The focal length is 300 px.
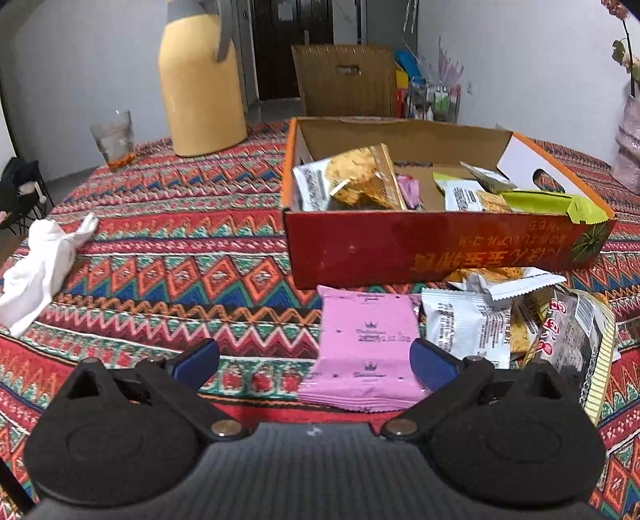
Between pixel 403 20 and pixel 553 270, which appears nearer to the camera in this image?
pixel 553 270

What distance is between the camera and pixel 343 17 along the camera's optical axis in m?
3.24

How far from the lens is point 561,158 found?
47.8 centimetres

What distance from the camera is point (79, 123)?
214.8cm

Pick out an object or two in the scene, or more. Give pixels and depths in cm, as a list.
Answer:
- pink packet [366, 348]: 16.5 cm
- tablecloth [168, 256]: 26.5 cm

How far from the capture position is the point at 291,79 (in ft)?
13.00

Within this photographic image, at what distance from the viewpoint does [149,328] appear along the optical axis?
0.20m

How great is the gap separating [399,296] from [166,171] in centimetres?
41.8

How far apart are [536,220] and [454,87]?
2.07 m

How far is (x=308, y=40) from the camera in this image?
3.52 meters

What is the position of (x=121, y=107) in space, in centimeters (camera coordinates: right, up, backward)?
(-188.0, 155.0, -213.7)

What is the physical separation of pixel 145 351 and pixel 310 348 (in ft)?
0.40

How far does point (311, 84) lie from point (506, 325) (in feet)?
3.41

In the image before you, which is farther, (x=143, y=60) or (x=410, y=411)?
(x=143, y=60)

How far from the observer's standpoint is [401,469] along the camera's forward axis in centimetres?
4.5

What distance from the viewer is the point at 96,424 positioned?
0.154 feet

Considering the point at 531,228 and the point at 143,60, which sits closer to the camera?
the point at 531,228

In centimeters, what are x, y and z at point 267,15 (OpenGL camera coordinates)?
(-71.1, 372.9, -320.3)
